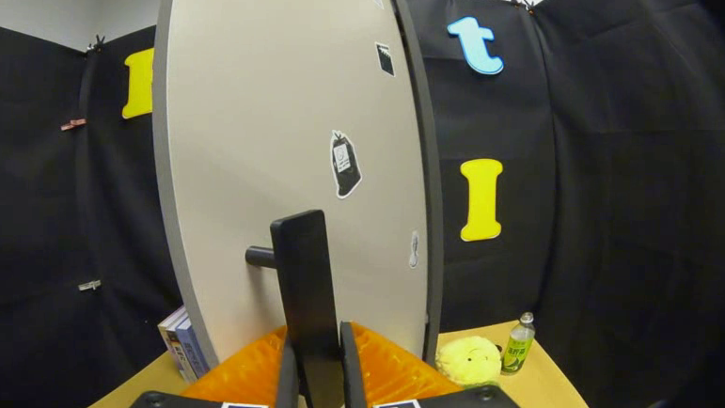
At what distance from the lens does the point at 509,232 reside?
96.0cm

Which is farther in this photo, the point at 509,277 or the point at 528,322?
the point at 509,277

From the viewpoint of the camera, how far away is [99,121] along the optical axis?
31.22 inches

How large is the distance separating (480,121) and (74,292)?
158.6cm

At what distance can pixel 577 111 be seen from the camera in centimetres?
81.0

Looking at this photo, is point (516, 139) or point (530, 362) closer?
point (530, 362)

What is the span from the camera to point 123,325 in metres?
0.837

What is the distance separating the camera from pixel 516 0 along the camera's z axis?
2.745 ft

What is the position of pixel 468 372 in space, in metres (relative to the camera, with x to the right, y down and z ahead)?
(0.270, 0.459, 0.604)

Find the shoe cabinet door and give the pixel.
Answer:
(286, 126)

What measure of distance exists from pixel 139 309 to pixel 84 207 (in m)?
0.493

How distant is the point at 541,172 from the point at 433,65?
1.771ft

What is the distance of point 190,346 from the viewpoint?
1.777ft

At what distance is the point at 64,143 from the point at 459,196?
145.8cm

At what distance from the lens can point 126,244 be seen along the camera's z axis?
827 mm

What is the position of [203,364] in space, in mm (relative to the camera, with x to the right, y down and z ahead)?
(-348, 433, 551)

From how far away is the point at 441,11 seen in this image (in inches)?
33.52
